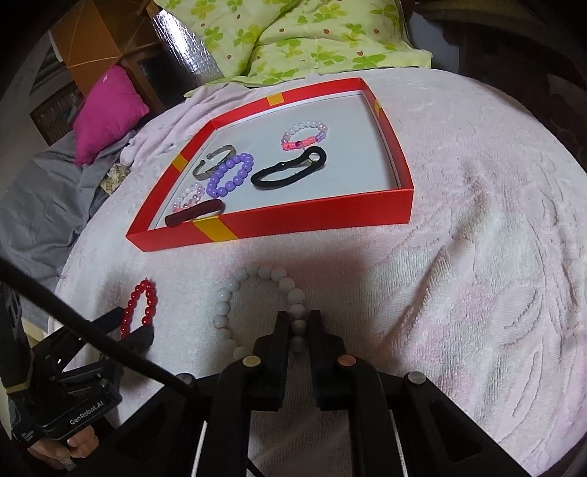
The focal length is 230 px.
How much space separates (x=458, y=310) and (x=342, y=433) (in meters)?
0.087

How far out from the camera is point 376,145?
0.181 meters

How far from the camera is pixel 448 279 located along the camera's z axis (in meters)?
0.101

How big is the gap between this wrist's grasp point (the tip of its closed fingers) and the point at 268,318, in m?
0.018

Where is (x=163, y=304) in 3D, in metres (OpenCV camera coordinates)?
(-0.115, 0.039, 0.166)

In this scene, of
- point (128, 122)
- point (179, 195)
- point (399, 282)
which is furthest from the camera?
point (128, 122)

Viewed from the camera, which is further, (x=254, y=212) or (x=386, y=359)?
(x=254, y=212)

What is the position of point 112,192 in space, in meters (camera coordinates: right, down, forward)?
(-0.592, -0.212, 0.516)

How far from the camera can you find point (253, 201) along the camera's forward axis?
0.607 ft

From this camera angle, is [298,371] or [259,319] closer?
[298,371]

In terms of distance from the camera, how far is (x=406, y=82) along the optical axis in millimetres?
290

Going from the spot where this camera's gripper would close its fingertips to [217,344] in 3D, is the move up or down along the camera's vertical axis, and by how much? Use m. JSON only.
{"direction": "down", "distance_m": 0.018}

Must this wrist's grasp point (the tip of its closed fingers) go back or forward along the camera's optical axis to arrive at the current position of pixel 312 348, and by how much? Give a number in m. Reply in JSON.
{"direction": "back", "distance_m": 0.044}

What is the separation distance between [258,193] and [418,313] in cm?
15.5

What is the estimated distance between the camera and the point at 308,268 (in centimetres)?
14.0

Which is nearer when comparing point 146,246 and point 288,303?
point 288,303

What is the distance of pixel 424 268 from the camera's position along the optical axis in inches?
4.54

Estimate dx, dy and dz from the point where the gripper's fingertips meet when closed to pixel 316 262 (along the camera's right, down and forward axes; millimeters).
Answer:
(11, -34, 11)

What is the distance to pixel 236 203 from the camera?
0.627ft

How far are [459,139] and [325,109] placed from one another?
0.174 metres

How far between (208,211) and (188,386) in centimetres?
15.1

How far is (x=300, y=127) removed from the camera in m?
0.231

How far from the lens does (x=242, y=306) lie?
0.140 metres

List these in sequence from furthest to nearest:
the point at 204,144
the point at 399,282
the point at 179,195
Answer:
the point at 204,144 → the point at 179,195 → the point at 399,282

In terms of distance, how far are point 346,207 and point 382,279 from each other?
4.6 cm

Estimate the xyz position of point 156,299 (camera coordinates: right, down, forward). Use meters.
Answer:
(-0.126, 0.036, 0.171)

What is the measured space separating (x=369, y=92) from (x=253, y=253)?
23.3 centimetres
